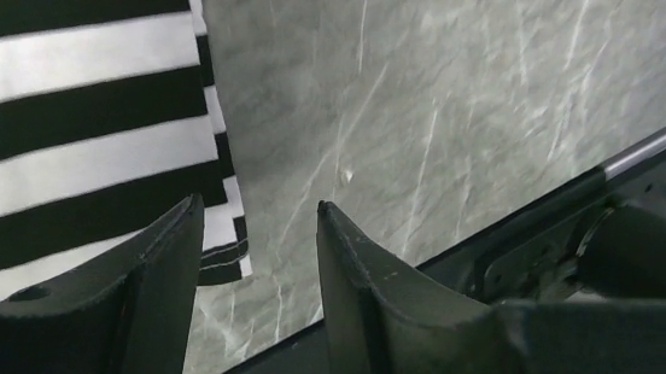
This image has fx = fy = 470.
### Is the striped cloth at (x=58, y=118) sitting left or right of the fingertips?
left

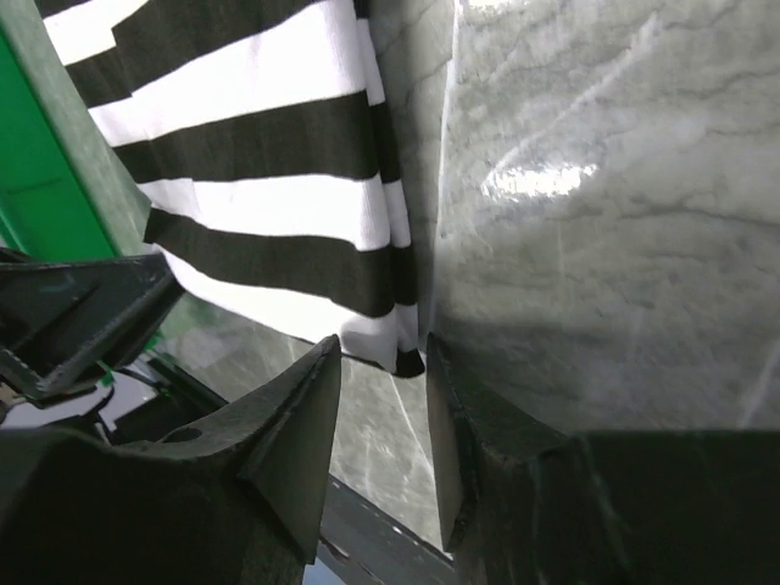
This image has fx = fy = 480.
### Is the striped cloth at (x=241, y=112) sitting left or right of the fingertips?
left

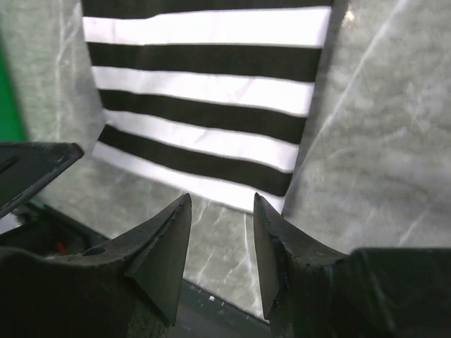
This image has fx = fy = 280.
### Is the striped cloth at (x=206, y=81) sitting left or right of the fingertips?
left

